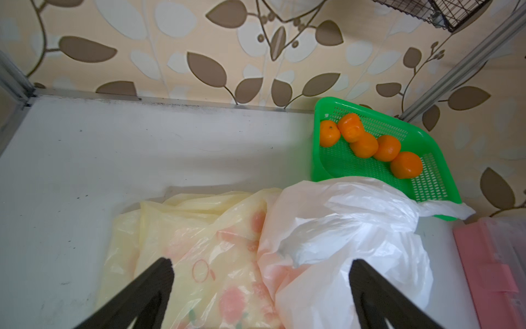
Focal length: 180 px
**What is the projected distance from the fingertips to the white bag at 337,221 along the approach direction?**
Approximately 9.9 centimeters.

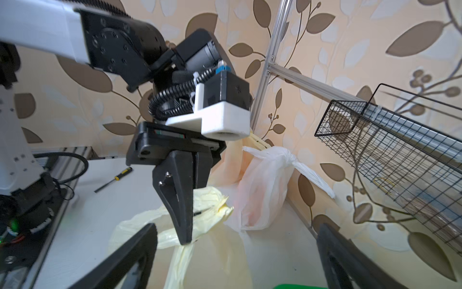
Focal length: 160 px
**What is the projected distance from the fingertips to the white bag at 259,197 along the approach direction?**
Approximately 30.8 centimeters.

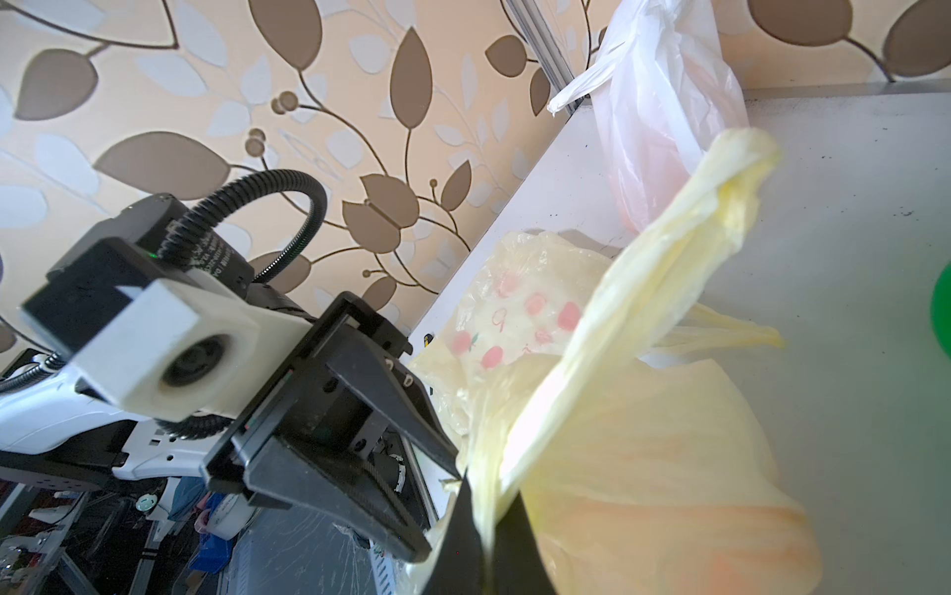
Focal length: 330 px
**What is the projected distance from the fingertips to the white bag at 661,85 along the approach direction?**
Approximately 31.7 centimeters.

